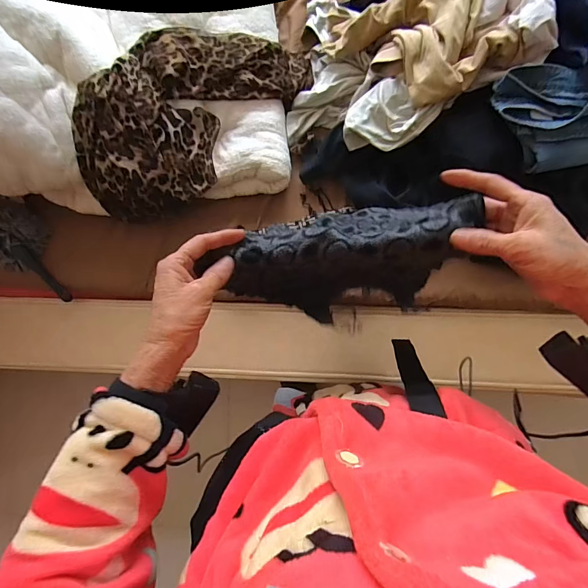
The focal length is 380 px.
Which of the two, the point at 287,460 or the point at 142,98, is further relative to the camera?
the point at 142,98

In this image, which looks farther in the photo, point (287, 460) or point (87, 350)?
point (87, 350)

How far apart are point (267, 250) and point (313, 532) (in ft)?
0.81

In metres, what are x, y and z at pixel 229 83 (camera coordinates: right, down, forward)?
(-0.145, -0.470, 0.858)

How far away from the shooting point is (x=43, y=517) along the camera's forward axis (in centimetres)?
28.2

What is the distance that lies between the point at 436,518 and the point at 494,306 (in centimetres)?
74.7

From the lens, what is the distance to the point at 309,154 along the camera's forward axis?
35.55 inches

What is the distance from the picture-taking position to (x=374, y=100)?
2.618 feet

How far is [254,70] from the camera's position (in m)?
0.86

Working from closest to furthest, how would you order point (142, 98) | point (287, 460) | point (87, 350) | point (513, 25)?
1. point (287, 460)
2. point (513, 25)
3. point (142, 98)
4. point (87, 350)

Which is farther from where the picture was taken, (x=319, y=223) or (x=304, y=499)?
(x=319, y=223)

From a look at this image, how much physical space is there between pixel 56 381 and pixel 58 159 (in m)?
1.39

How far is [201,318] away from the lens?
13.73 inches

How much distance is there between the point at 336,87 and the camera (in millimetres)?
882

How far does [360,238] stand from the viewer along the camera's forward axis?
388 mm

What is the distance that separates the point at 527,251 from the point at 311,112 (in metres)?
0.74

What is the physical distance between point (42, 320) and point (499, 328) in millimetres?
1139

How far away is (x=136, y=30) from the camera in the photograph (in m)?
0.84

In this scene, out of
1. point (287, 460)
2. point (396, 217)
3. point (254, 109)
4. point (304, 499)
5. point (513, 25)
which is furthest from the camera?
point (254, 109)

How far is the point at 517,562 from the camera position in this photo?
0.18 meters

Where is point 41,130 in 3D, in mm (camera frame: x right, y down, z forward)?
(-515, -334, 783)

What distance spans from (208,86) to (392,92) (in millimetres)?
404

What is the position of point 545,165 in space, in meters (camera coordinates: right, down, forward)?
(0.464, -0.238, 0.710)
